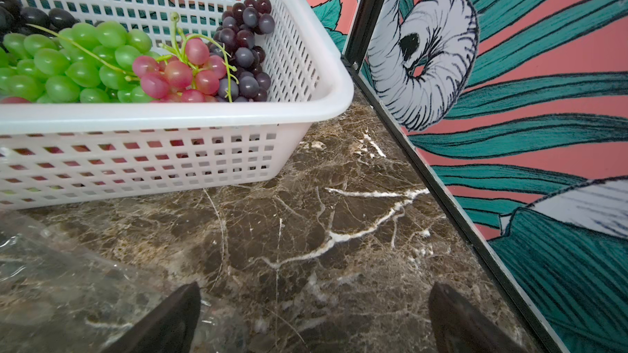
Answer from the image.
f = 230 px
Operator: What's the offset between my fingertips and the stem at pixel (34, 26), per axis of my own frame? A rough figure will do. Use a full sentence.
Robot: The end effector reaches the stem at pixel (34, 26) with its fingertips after moving 0.24 meters left, 0.10 meters up and 0.17 meters forward.
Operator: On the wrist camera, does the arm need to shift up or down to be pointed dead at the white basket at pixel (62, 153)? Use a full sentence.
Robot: For pointing at the white basket at pixel (62, 153), the required shift in the wrist image is up.
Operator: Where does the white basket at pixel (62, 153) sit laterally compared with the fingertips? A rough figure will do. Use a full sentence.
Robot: The side-to-side move that centers the gripper on the white basket at pixel (62, 153) is 0.13 meters left.
